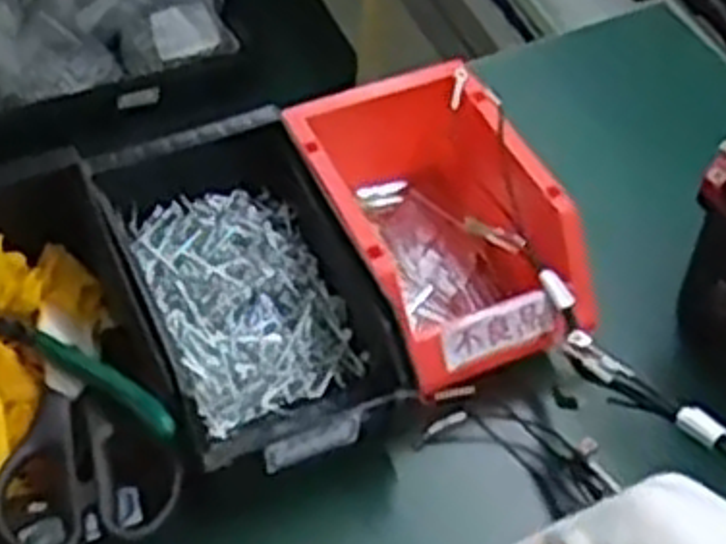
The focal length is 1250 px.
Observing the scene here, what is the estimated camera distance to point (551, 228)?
2.035ft

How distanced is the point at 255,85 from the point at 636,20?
3.244ft

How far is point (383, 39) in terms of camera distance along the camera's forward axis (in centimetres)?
174.3

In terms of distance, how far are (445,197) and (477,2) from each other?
0.79 metres

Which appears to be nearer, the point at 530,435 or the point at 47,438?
the point at 47,438

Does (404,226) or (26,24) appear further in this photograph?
(26,24)

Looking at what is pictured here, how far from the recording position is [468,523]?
0.60 metres

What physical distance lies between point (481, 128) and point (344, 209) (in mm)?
95

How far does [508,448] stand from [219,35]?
3.822 feet

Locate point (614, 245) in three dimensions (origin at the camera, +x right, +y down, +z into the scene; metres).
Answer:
(0.169, -0.018, 0.847)

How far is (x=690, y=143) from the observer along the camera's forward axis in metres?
0.82

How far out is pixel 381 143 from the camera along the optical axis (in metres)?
0.72

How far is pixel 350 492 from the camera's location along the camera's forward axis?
600 millimetres

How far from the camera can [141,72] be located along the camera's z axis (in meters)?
1.68

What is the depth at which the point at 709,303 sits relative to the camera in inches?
25.25

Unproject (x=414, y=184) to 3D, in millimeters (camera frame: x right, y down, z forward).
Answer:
(30, -51, 730)

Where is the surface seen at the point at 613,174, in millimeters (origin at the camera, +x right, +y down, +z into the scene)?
(165, -65, 832)

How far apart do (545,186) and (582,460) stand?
13.4cm

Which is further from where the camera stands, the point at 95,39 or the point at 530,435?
the point at 95,39

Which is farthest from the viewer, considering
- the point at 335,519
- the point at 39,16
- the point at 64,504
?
the point at 39,16

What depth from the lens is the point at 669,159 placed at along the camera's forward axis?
82.4cm

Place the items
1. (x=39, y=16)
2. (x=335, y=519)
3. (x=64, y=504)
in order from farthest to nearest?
(x=39, y=16)
(x=335, y=519)
(x=64, y=504)

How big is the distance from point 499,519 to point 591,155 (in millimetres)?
312
